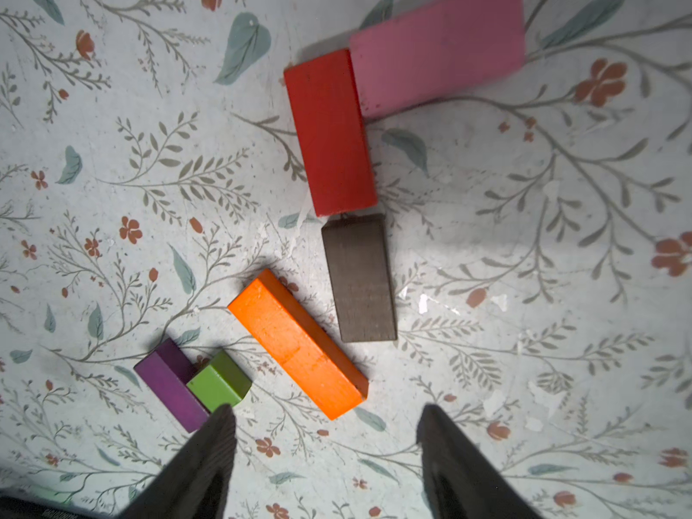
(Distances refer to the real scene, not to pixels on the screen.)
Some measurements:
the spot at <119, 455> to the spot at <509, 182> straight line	355 mm
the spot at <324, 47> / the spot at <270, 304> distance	119 mm
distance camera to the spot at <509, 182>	132 mm
